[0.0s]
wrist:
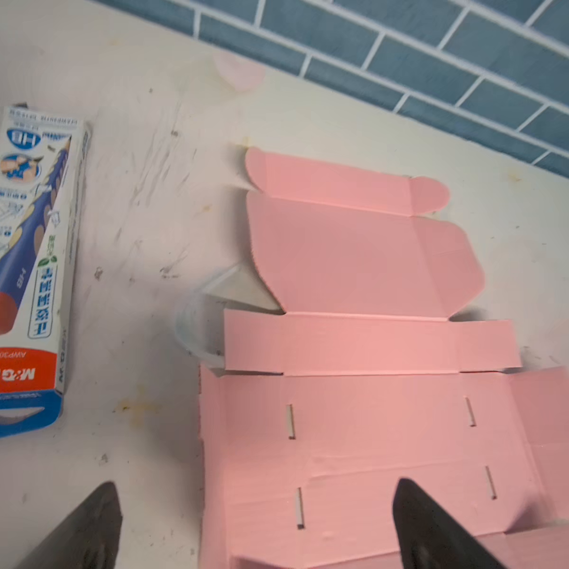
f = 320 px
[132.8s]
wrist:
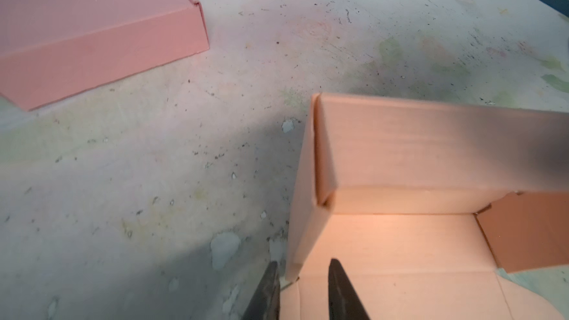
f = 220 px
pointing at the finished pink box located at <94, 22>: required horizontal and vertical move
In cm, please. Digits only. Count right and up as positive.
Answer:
(-15.6, +9.1)
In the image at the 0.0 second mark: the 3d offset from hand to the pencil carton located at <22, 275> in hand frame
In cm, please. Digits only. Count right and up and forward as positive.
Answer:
(-12.9, +2.4, +11.0)
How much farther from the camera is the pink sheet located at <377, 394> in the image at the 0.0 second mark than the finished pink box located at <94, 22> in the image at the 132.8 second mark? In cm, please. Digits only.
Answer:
6.4
